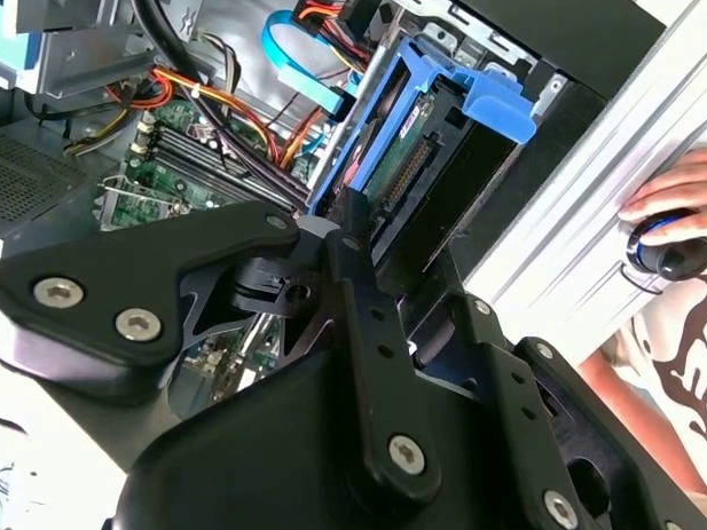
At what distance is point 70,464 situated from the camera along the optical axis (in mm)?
64

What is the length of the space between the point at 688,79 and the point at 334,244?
39.3 centimetres

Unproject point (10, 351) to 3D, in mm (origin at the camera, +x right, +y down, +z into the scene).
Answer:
(-48, 12, 62)

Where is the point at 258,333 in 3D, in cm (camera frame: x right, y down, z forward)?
(-8.4, 6.1, 40.2)

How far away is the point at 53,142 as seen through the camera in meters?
0.39

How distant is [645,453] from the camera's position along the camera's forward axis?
0.09 meters

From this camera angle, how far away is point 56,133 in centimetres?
39.8

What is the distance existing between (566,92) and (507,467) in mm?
192

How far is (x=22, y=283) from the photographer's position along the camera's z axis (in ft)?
0.21

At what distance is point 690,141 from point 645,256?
0.339 ft

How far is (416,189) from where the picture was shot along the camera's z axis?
0.426ft

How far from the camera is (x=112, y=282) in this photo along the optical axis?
0.07 meters

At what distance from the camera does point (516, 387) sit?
0.292 ft

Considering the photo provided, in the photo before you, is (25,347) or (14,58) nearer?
(25,347)

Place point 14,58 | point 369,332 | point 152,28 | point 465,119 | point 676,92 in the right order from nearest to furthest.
point 369,332, point 465,119, point 14,58, point 152,28, point 676,92

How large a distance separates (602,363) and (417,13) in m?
0.46

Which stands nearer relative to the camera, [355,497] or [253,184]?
[355,497]

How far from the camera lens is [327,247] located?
0.12m

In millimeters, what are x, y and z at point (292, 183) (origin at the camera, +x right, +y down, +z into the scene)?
(-44, -59, 329)

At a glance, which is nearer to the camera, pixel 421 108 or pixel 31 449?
pixel 31 449

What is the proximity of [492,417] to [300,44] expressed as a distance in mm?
350

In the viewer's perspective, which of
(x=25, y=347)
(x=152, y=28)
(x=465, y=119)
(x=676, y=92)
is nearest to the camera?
(x=25, y=347)

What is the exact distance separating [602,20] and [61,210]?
367 millimetres
